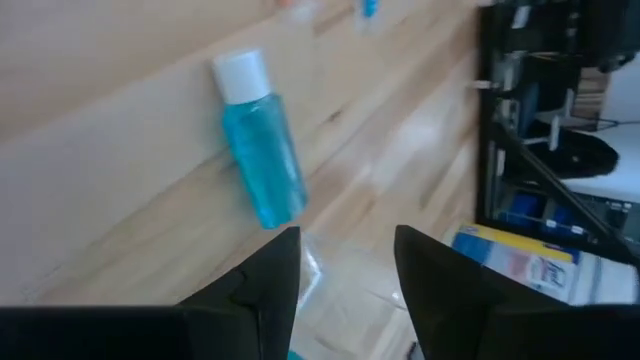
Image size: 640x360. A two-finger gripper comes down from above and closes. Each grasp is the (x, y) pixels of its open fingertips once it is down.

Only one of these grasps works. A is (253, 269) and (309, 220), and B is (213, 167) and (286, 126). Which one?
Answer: B

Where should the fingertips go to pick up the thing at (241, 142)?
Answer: [[200, 215], [298, 90]]

